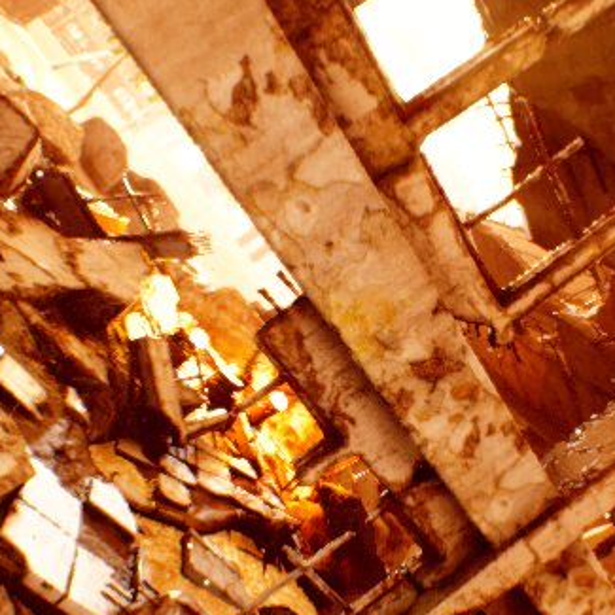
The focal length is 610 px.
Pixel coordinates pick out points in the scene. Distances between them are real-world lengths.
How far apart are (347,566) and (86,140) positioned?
43.1ft

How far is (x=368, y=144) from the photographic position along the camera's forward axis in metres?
3.63

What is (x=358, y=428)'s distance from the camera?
4.06 meters

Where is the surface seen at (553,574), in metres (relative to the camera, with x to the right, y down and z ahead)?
(2.09, 2.27, 4.68)

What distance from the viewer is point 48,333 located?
709cm

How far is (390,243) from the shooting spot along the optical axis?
12.0 ft

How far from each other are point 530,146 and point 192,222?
6208cm

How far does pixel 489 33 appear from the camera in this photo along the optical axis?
366 cm

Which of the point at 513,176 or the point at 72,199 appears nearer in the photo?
the point at 513,176

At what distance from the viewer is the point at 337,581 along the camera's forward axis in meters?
9.15

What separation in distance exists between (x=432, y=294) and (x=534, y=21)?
10.6 ft

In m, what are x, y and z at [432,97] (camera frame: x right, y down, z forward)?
(0.77, -1.24, 3.66)

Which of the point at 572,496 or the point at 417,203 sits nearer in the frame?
the point at 417,203

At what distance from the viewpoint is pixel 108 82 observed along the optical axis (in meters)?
67.6

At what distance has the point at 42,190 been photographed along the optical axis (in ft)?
30.4

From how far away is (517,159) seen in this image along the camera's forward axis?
760 cm

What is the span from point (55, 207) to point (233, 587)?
588cm

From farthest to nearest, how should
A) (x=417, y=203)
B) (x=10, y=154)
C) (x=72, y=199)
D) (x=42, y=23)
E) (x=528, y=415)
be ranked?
(x=42, y=23) > (x=528, y=415) > (x=72, y=199) > (x=10, y=154) > (x=417, y=203)

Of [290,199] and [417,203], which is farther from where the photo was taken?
[417,203]

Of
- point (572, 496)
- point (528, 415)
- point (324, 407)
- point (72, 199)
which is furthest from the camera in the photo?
point (528, 415)

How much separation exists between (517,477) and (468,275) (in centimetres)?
166

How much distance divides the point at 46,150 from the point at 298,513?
1022 cm

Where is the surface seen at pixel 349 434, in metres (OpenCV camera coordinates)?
(0.31, 0.87, 4.06)
